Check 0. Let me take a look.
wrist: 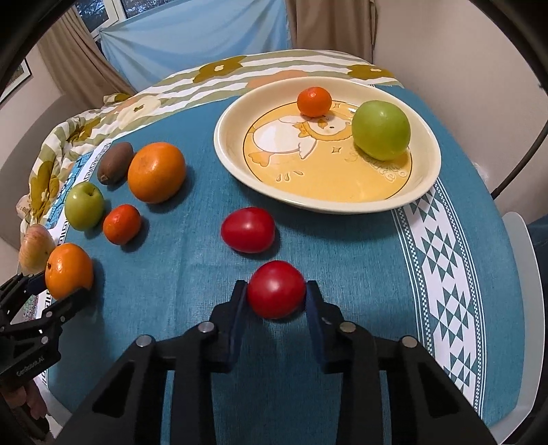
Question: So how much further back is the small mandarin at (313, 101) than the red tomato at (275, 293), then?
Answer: Approximately 7.3 cm.

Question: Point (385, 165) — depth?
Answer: The depth is 15.8 cm.

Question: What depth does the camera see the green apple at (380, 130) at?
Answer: The camera is 13.2 cm from the green apple at (380, 130).

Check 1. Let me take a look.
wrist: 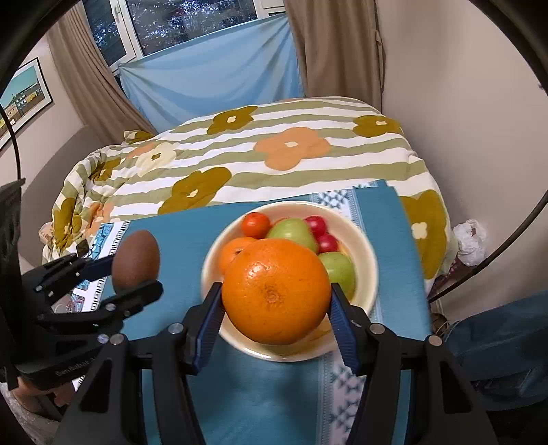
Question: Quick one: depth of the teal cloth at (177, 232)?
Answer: About 34.0 cm.

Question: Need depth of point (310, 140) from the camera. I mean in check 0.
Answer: Around 18.1 cm.

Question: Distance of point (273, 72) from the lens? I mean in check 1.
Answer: I'd estimate 110.0 cm.

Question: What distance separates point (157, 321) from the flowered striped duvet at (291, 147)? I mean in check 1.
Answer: Roughly 70.0 cm in a straight line.

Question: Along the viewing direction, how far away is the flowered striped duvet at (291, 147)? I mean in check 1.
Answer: The camera is 73.6 cm from the flowered striped duvet at (291, 147).

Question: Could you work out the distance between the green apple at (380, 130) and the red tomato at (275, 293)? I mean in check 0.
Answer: That's roughly 13.9 cm.

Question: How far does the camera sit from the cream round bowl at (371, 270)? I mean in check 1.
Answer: 20.6 cm.

